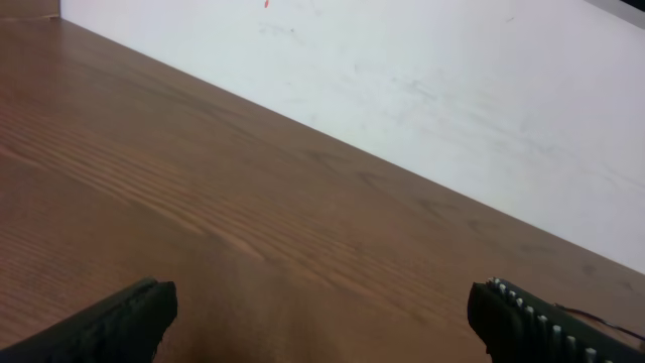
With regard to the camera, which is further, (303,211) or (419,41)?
(419,41)

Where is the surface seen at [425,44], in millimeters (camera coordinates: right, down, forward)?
(166, -225, 534)

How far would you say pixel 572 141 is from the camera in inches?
22.94

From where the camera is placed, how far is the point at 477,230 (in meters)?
0.544

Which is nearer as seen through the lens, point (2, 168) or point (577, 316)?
point (2, 168)

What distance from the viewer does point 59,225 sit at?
0.267 m

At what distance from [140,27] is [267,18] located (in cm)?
23.7

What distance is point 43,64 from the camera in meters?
0.451

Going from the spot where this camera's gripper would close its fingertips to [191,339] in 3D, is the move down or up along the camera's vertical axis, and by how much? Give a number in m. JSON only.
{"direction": "down", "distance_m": 0.080}

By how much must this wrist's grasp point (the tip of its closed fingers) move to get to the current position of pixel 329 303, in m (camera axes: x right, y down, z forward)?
(0.005, 0.080, 0.213)

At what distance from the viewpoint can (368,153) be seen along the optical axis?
0.630m

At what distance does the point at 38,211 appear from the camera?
0.269m

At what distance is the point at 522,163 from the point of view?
0.613 meters

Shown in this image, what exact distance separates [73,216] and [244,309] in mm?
168

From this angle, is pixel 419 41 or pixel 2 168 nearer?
pixel 2 168

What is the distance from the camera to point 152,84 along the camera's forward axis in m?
0.525

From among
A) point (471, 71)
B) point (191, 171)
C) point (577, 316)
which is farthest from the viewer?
point (471, 71)

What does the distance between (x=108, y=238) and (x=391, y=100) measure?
475 mm

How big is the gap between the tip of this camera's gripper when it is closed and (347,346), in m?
0.212

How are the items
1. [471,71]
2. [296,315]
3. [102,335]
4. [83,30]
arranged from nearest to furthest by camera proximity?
[102,335] < [296,315] < [471,71] < [83,30]

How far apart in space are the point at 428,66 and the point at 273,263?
423mm

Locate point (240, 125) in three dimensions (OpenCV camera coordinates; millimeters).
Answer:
(-134, -91, 524)

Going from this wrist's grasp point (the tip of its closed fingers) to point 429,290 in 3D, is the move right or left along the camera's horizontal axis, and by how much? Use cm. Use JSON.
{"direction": "right", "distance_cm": 12.2}

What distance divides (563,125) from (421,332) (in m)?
0.480

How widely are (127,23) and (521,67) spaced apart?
2.249ft

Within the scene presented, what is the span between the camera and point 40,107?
1.229ft

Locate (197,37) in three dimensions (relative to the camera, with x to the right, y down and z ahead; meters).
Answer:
(-0.225, -0.255, 0.576)
